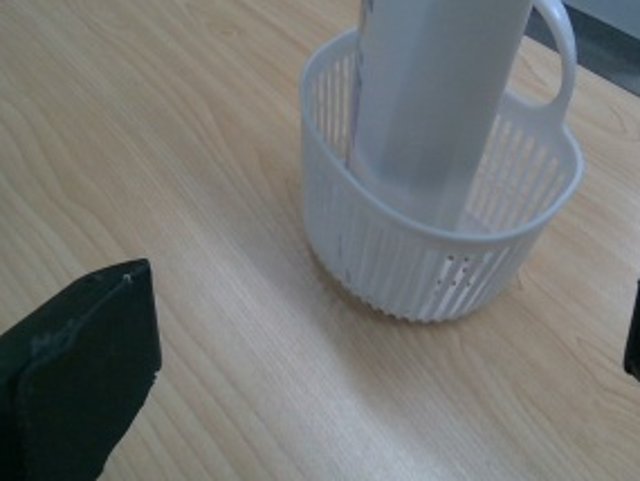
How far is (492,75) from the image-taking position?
14.3 centimetres

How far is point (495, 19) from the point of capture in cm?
12.7

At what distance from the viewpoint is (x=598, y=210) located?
0.983 ft

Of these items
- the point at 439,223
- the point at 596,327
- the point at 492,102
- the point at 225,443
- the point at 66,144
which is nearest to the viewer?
the point at 492,102

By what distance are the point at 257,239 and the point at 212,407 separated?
0.099 meters

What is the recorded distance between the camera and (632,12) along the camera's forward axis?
1.301 meters

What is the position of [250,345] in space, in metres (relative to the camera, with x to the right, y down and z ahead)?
(-0.035, 0.053, 0.246)

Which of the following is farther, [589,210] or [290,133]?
[290,133]

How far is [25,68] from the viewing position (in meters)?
0.383

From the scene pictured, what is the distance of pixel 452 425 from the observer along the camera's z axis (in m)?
0.222

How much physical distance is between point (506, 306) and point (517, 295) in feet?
0.035

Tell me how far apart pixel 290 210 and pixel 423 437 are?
0.150m

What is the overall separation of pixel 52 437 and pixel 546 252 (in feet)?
0.903

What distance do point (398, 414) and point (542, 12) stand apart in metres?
0.181

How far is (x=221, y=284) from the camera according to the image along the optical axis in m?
0.268

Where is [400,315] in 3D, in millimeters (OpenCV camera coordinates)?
(41, 38, 245)

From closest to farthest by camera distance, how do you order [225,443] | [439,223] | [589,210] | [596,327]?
[439,223]
[225,443]
[596,327]
[589,210]

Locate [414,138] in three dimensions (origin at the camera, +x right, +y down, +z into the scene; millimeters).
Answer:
(33, -35, 167)

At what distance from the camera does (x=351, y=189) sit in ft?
0.616

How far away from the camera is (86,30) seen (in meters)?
0.416

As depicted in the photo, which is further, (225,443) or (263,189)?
(263,189)

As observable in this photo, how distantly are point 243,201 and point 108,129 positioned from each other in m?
0.117
